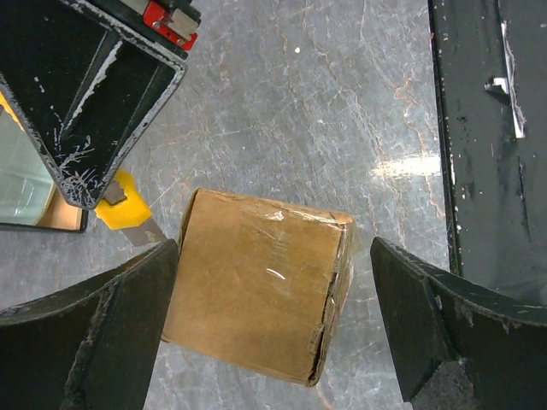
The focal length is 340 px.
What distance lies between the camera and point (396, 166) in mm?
356

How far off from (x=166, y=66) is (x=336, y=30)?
13.17 inches

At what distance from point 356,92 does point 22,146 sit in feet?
1.521

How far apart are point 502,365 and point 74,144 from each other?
15.3 cm

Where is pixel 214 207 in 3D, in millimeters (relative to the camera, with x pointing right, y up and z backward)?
(-28, 0, -148)

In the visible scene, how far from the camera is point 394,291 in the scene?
4.72 inches

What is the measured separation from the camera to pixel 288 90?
0.403 metres

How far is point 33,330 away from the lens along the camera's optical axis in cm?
6.3

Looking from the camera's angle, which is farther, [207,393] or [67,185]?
[207,393]

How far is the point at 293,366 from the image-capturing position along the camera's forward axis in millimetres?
132

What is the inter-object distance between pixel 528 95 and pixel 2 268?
0.702 meters

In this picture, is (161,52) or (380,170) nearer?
(161,52)

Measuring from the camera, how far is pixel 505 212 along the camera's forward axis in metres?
0.319

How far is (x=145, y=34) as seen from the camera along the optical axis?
11.5 cm

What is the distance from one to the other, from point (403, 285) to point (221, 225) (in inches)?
3.02

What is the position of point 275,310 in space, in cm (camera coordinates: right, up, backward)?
(-0.1, -4.2, -13.5)

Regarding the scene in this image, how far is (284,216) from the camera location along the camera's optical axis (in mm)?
140

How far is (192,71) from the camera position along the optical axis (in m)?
0.446

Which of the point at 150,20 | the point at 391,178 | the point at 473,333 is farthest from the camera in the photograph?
the point at 391,178

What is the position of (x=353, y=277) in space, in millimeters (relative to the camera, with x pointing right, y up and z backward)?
(79, -75, -351)

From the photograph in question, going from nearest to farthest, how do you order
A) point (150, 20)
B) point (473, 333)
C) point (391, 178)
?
point (473, 333) → point (150, 20) → point (391, 178)

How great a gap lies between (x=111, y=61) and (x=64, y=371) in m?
0.097
